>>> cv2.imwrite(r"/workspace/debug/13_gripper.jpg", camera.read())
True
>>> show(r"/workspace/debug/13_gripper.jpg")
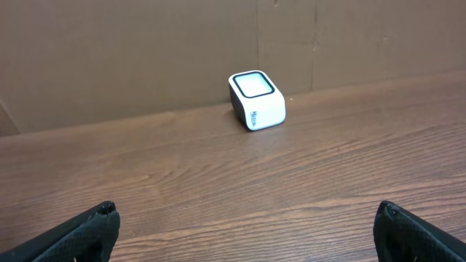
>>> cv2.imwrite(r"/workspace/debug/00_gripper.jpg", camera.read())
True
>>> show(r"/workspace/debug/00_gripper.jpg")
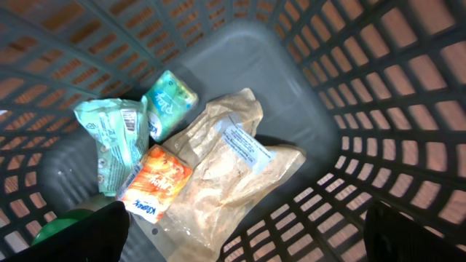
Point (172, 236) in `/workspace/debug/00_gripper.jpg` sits thirty centimetres from the camera.
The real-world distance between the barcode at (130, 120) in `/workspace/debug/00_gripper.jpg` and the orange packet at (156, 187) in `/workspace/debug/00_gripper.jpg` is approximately eight centimetres.
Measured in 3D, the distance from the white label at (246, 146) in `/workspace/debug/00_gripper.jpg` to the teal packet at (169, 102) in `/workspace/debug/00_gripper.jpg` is ten centimetres.
